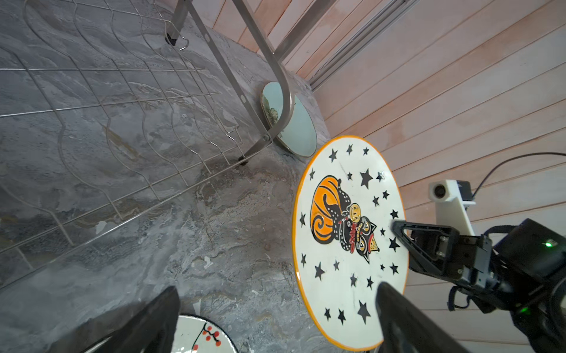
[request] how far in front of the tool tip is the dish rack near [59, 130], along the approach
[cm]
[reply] About 13.7 cm
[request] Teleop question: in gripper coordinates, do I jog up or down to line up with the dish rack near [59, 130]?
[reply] Up
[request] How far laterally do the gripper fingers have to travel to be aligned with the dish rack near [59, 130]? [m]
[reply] Left by 0.220 m
